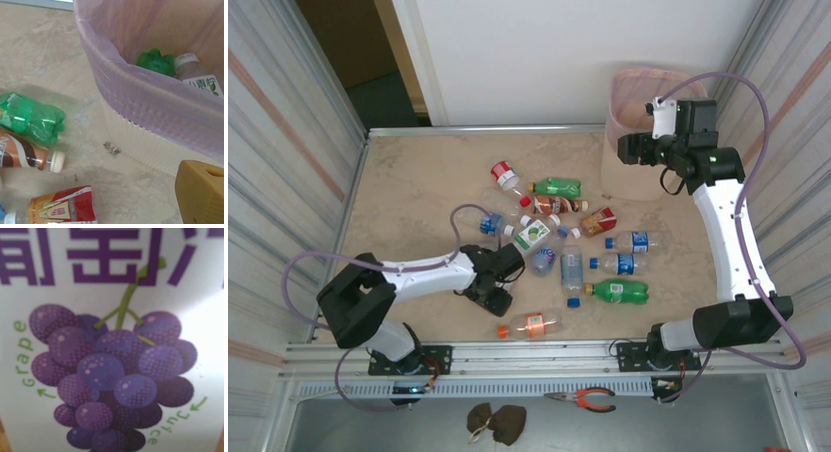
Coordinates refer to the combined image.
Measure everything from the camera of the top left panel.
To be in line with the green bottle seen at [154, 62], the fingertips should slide 123 mm to the right.
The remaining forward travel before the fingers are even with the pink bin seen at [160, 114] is 69 mm.
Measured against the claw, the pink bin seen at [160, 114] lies right.
